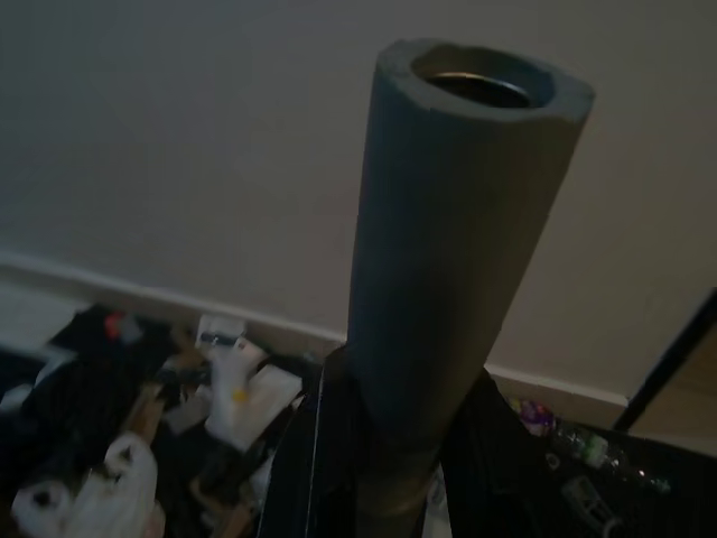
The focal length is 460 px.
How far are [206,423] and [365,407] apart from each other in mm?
790

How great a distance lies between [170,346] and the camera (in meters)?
0.916

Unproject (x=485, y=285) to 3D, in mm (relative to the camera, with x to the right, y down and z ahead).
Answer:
(17, 3, 60)

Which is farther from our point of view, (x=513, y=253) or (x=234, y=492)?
(x=234, y=492)

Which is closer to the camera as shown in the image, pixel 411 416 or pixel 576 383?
pixel 411 416

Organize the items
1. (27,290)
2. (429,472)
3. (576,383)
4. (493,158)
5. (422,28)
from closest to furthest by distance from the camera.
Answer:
(493,158) < (429,472) < (422,28) < (576,383) < (27,290)

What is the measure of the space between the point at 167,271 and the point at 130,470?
14.39 inches

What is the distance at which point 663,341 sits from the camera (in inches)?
27.21

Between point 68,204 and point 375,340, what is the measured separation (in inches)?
37.49

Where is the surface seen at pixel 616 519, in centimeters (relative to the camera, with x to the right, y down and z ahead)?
(39.1, 38.0, 66.7)

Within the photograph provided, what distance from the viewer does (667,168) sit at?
1.774 ft

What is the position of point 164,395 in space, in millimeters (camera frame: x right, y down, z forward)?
(-342, 241, 828)

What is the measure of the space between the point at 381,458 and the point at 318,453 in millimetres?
22

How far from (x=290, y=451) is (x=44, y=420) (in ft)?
2.707

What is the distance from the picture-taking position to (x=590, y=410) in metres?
0.787

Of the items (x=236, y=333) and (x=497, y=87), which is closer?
(x=497, y=87)

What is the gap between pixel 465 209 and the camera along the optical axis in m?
0.057

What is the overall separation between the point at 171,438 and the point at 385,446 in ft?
2.603

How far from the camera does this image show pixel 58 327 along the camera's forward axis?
94.7 centimetres

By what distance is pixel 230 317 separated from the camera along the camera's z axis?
2.953 feet

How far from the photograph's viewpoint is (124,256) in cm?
89.3

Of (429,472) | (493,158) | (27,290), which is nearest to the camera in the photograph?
(493,158)

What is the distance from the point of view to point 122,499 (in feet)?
2.044
